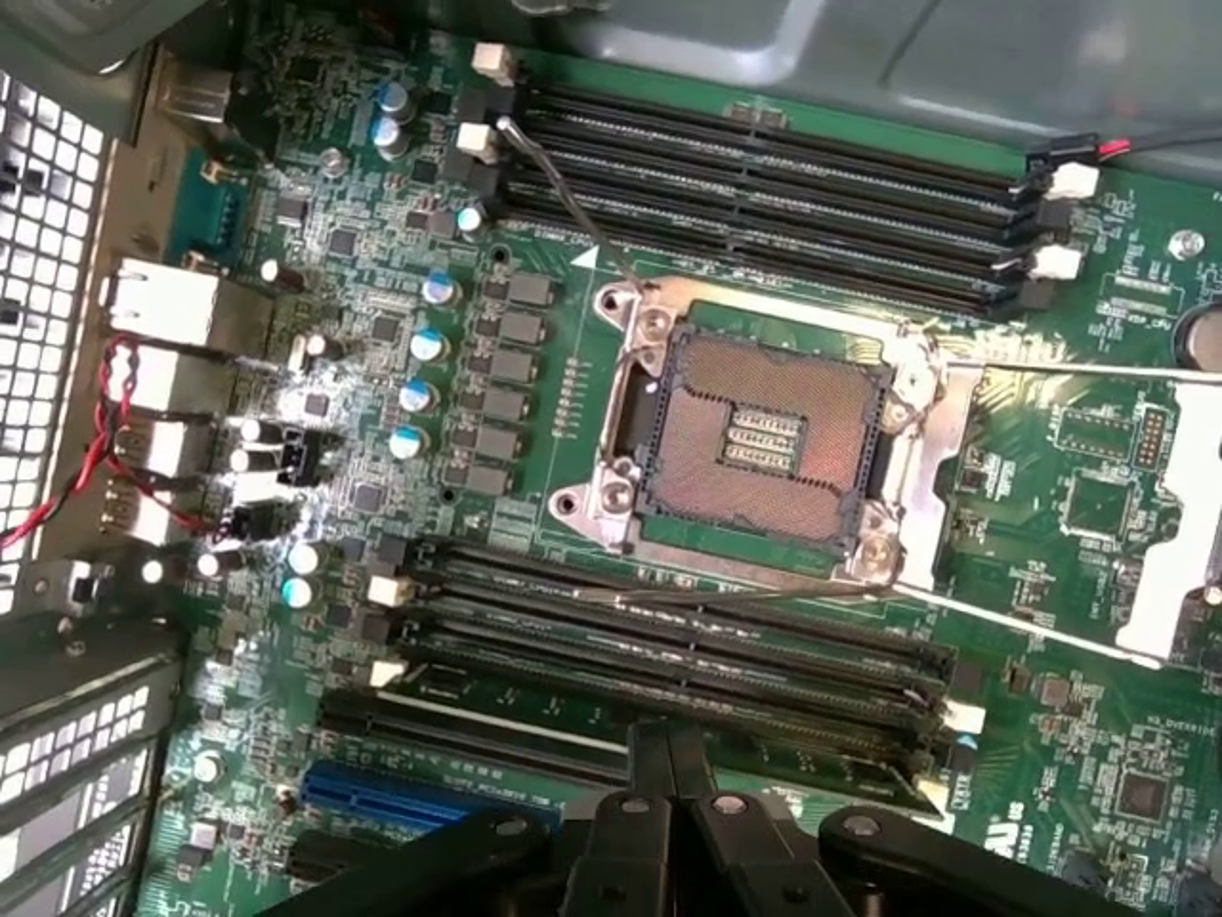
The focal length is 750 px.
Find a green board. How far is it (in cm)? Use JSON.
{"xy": [1054, 495], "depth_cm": 20.0}
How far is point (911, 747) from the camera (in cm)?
19.6
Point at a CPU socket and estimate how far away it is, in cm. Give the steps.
Pixel: (736, 434)
Opposite edges: (607, 404), (933, 478)
Apparent size = sqrt((933 - 607)^2 + (478 - 404)^2) = 334 px
Real size: about 8.6 cm
Depth = focal length * real size / apparent size = 750 * 8.6 / 334 = 19.3 cm
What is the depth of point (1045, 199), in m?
0.184
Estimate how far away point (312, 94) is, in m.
0.205
